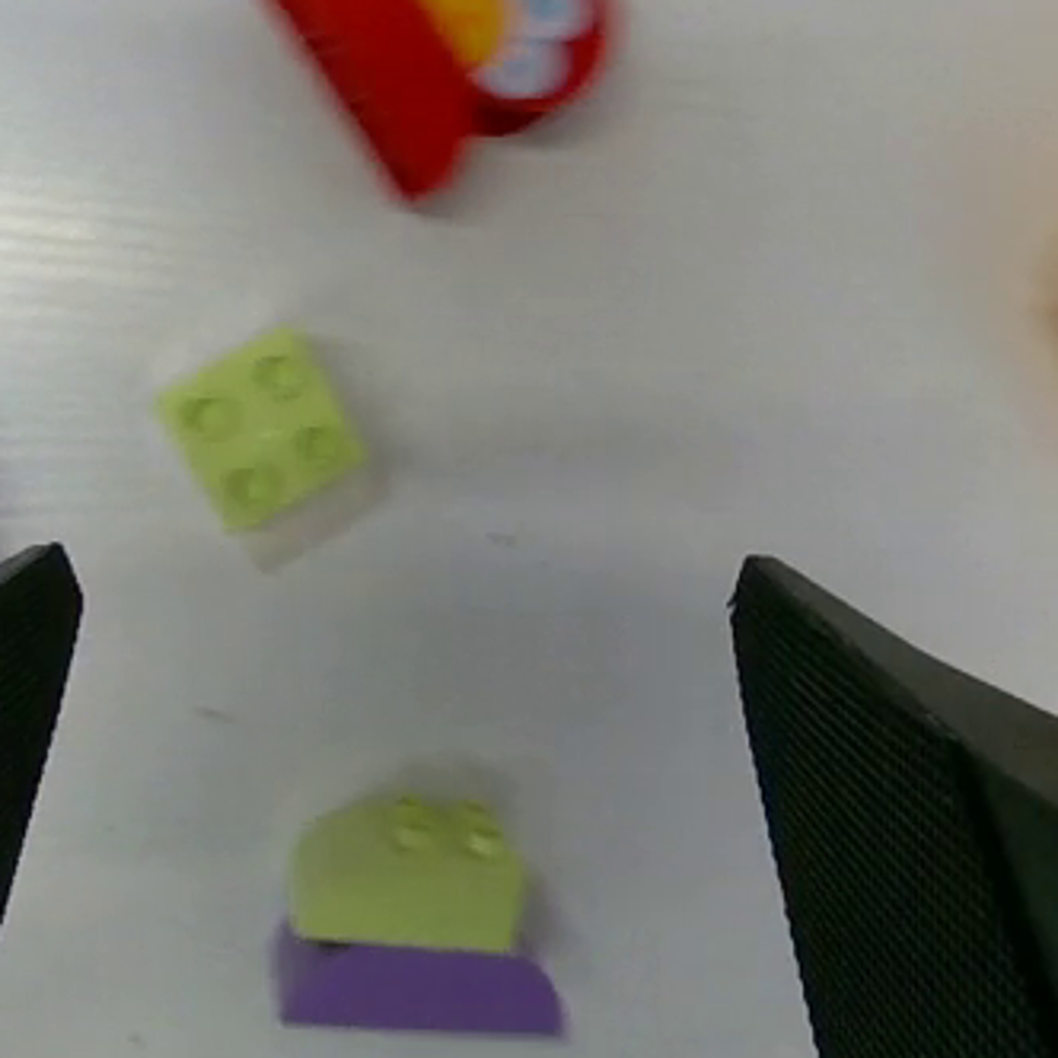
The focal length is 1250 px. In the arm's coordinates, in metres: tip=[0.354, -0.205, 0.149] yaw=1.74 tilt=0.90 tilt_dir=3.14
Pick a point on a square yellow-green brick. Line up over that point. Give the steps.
Square yellow-green brick: at (266, 434)
Spot straight below the gripper: (295, 499)
Error right in the picture ≈ -0.009 m
Error up in the picture ≈ 0.016 m
Picture right, in the arm's axes = (cos(yaw), sin(yaw)) = (cos(1.74), sin(1.74)) = (-0.168, 0.986)
Picture up, in the arm's axes = (-sin(yaw), cos(yaw)) = (-0.986, -0.168)
Move = error right · picture right + error up · picture up = -0.009 · (-0.168, 0.986) + 0.016 · (-0.986, -0.168) = (-0.014, -0.012) m
Goal = tip + move = (0.354, -0.205) + (-0.014, -0.012) = (0.340, -0.217) m
Length of the move = √((-0.014)² + (-0.012)²) = 0.018 m
Lined up before the move (within 0.02 m)? 0.018 < 0.02, so yes
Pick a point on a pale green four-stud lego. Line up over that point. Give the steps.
Pale green four-stud lego: at (399, 871)
Spot straight below the gripper: (295, 499)
Error right in the picture ≈ 0.021 m
Error up in the picture ≈ -0.077 m
Picture right, in the arm's axes = (cos(yaw), sin(yaw)) = (cos(1.74), sin(1.74)) = (-0.168, 0.986)
Picture up, in the arm's axes = (-sin(yaw), cos(yaw)) = (-0.986, -0.168)
Move = error right · picture right + error up · picture up = 0.021 · (-0.168, 0.986) + (-0.077) · (-0.986, -0.168) = (0.072, 0.034) m
Goal = tip + move = (0.354, -0.205) + (0.072, 0.034) = (0.426, -0.171) m
Length of the move = √(0.072² + 0.034²) = 0.080 m
Lined up before the move (within 0.02 m)? 0.080 ≥ 0.02, so no
